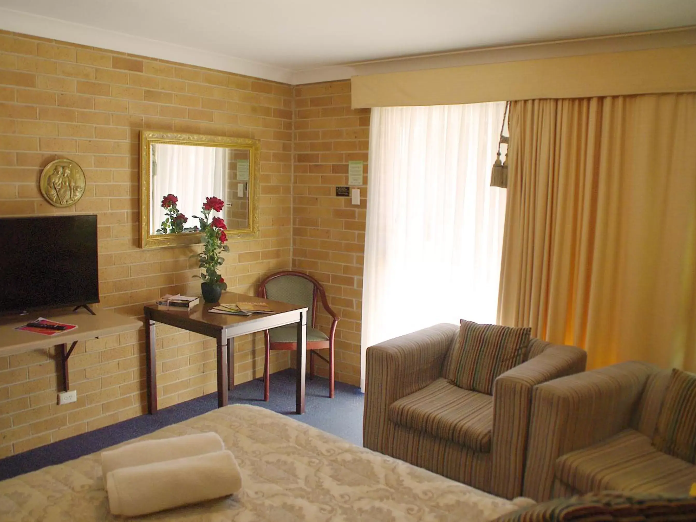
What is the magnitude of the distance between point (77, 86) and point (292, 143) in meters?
1.87

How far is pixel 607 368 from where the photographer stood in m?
2.99

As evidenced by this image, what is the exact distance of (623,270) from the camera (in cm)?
341

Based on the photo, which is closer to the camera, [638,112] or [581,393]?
[581,393]

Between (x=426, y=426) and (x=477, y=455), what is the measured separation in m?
0.28

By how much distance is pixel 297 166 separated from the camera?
496 centimetres

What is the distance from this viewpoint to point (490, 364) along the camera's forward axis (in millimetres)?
3344

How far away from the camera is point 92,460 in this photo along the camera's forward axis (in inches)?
81.1

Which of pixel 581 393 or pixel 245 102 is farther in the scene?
pixel 245 102

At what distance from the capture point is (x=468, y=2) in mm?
2769

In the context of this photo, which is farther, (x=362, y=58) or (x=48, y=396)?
(x=362, y=58)

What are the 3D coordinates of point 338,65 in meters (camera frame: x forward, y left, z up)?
(4.44, 0.08, 1.48)

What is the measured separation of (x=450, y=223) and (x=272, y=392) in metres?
1.87

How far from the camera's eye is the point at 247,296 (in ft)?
13.9

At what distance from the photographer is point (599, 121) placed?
11.3 ft

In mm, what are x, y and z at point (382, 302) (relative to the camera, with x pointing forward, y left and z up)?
(4515, -263, -319)

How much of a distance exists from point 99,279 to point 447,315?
2.34 meters

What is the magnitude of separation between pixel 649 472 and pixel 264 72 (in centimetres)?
366

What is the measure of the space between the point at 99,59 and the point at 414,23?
1909 mm

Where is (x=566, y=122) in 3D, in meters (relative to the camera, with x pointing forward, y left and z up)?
(3.53, -1.30, 0.82)

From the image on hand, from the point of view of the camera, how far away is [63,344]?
3515 mm

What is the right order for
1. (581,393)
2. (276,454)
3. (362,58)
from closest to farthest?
(276,454) → (581,393) → (362,58)

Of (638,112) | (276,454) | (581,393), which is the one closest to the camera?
(276,454)
